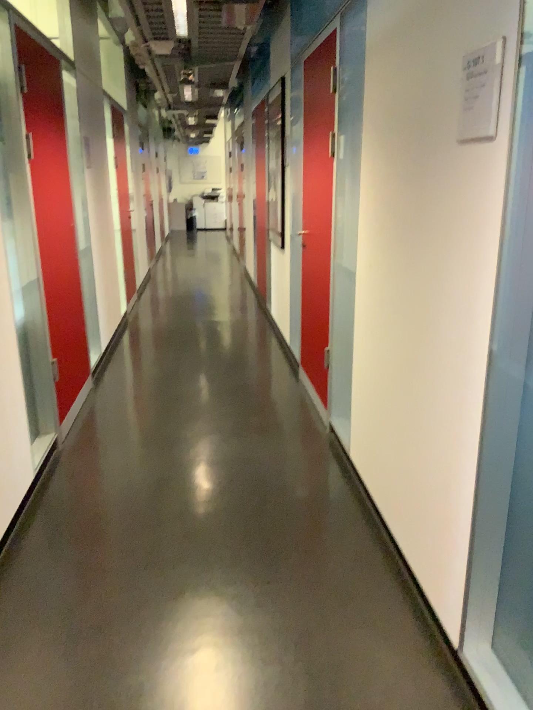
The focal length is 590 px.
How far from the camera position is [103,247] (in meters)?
4.68

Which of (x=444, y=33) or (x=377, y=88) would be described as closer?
(x=444, y=33)

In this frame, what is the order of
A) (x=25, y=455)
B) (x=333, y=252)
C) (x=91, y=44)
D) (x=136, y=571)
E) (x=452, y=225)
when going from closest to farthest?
1. (x=452, y=225)
2. (x=136, y=571)
3. (x=25, y=455)
4. (x=333, y=252)
5. (x=91, y=44)

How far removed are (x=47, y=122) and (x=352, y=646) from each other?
2.85 m

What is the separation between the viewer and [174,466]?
2.98m

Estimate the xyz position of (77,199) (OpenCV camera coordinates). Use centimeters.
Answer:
(-121, -95, 382)

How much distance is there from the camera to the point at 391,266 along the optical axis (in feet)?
7.34

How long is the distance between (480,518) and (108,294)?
3.84 m

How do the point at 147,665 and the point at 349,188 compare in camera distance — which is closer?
the point at 147,665

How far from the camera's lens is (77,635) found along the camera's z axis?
188 cm

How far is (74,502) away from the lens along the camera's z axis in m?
2.66

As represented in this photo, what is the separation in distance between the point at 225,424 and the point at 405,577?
157 cm

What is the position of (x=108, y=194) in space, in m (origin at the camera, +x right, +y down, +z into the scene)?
(-1.30, -1.26, 4.89)

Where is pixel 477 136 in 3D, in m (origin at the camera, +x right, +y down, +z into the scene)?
(0.53, -0.53, 1.48)

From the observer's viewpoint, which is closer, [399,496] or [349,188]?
[399,496]

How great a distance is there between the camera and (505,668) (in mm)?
1661

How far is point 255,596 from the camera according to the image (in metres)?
2.05

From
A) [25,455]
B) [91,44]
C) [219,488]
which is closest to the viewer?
[25,455]

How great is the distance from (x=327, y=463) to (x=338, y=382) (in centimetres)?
47

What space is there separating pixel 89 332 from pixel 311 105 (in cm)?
208

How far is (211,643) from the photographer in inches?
72.4

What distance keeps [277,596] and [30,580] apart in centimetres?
90

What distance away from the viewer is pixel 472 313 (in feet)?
5.11
